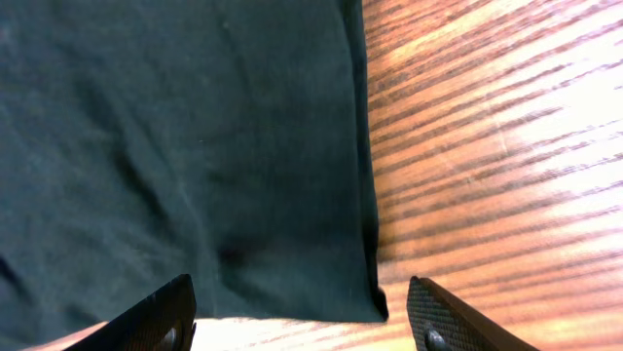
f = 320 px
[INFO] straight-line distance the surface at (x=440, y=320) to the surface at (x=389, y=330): 5.6 centimetres.
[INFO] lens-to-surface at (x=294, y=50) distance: 7.7 centimetres.
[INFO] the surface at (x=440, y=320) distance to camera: 7.5 centimetres.
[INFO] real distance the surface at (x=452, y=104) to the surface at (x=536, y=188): 3.6 centimetres.
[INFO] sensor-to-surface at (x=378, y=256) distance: 10.7 centimetres.
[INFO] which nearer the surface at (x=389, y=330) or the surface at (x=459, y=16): The surface at (x=459, y=16).
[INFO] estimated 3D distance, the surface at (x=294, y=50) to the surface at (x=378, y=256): 7.1 centimetres.
